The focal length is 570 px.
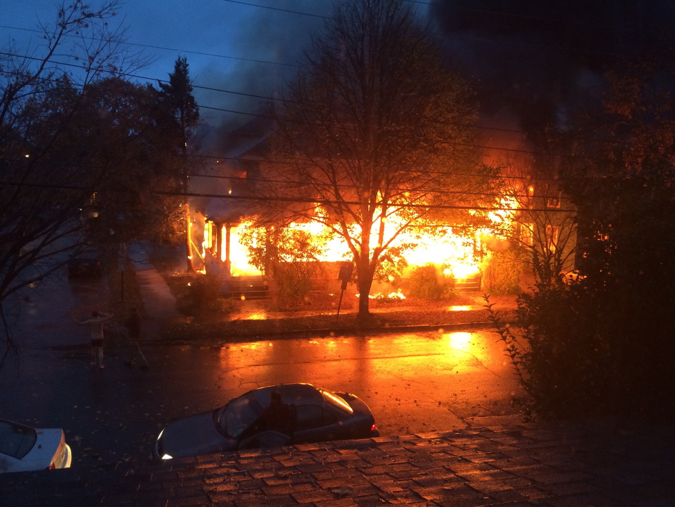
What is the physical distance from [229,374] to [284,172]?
8297 millimetres

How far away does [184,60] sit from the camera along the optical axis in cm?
3787

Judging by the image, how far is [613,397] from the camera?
274 inches

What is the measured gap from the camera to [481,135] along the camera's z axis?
26.8 m

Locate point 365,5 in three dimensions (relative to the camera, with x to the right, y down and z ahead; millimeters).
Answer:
(894, -8023, 18545)

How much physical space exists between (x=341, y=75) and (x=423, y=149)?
12.2 feet

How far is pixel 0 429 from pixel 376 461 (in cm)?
479

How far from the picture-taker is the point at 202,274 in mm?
25045

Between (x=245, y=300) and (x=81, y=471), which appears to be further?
(x=245, y=300)

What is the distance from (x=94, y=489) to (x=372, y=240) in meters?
18.8

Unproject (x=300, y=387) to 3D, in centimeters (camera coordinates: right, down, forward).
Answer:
(-56, 206, 882)

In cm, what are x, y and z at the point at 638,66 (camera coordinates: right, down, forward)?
(1046, -649, 1993)

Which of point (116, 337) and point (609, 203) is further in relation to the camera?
point (116, 337)

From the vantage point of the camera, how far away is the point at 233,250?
24745mm

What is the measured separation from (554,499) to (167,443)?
5342 mm

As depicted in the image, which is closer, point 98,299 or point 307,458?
point 307,458

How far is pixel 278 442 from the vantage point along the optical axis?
7.56m

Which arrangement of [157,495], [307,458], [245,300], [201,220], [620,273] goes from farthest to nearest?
[201,220], [245,300], [620,273], [307,458], [157,495]

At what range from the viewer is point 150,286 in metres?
26.8

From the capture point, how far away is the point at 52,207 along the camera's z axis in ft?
25.5

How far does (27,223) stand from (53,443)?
2771 millimetres

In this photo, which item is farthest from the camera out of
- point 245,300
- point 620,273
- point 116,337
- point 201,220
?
point 201,220

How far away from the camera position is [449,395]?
11.7 m
